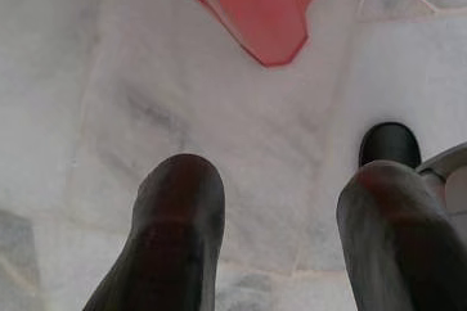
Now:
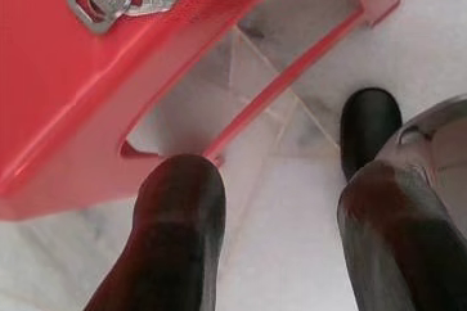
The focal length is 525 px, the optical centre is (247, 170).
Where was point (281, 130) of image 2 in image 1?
out of view
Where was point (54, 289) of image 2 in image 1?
hidden
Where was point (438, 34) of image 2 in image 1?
out of view
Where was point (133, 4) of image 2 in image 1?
out of view
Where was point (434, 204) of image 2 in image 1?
on the gripper
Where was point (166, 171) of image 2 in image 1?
on the gripper
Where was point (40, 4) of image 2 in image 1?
out of view
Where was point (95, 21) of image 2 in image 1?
out of view
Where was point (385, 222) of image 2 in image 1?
on the gripper
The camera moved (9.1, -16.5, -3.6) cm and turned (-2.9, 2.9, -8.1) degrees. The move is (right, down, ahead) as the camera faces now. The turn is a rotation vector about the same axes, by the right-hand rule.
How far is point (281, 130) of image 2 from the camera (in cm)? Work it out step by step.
In image 1: out of view, so can't triangulate
Estimated depth ≈ 63.2 cm
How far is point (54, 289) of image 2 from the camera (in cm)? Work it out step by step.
In image 1: hidden, so can't triangulate
Estimated depth ≈ 72.0 cm
